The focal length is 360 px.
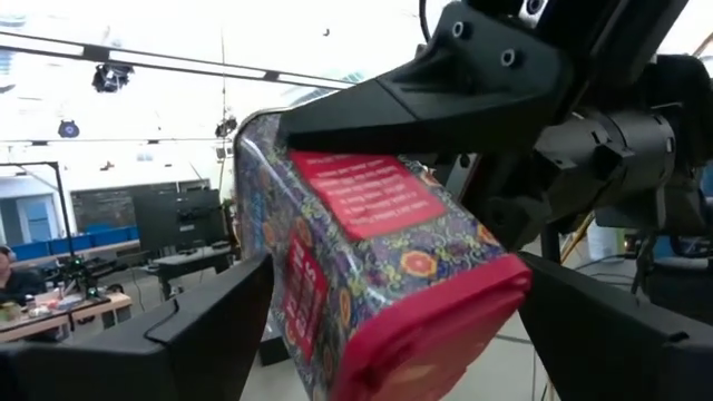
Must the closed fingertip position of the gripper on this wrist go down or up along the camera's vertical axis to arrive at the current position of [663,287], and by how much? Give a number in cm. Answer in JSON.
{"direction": "down", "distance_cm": 7.2}

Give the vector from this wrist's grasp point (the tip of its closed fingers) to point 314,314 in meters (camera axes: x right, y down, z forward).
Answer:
(-0.022, 0.009, -0.018)

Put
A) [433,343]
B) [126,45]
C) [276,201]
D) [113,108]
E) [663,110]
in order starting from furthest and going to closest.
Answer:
[113,108] → [126,45] → [663,110] → [276,201] → [433,343]

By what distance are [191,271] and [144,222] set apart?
2.084 feet

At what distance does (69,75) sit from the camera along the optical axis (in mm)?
3570

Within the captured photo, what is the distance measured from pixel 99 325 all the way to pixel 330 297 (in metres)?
2.837

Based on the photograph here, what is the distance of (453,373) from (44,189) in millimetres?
4700

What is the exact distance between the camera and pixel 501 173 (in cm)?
14.4

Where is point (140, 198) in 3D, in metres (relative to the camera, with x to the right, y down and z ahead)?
(-1.940, -0.044, 3.179)

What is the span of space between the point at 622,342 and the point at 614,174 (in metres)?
0.121

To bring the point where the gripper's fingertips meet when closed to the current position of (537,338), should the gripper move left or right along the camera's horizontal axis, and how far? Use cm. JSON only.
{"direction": "right", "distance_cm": 3.6}

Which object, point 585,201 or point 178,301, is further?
point 585,201

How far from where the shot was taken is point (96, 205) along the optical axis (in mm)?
3669

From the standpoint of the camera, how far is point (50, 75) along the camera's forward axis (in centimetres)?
349.6

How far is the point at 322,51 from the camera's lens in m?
4.052

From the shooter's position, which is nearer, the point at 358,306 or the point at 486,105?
the point at 358,306

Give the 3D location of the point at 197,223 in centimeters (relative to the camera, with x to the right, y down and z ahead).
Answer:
(-158.8, 19.1, 352.8)

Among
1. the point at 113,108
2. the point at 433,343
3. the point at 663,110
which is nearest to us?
the point at 433,343

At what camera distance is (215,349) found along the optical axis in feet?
0.239

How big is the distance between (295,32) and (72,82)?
231.3cm

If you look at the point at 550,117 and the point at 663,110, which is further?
the point at 663,110

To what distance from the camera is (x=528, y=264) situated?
0.094m

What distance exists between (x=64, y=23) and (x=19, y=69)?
2.046 feet

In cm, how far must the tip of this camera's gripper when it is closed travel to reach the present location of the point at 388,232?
3.0

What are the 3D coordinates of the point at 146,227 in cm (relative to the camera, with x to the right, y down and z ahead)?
(-189.8, 21.3, 319.2)

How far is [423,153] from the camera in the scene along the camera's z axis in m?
0.108

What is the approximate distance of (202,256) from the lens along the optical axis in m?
3.507
